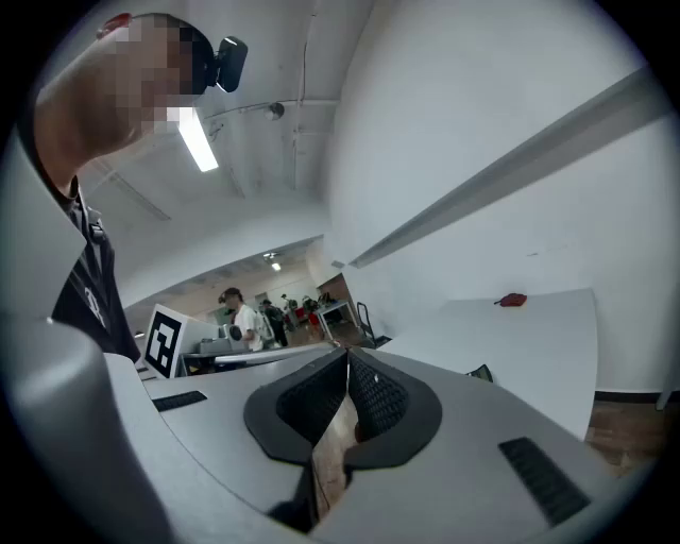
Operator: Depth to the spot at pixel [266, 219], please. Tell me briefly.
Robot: Maybe 2.14 m.
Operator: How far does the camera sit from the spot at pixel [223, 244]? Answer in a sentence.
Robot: The camera is 1.92 m from the spot at pixel [223, 244].
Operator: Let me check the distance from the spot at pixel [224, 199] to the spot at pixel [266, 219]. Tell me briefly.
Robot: About 0.77 m apart.
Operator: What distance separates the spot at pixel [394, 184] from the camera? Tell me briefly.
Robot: 1.00 m or so.
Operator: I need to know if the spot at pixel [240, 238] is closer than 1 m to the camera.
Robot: no
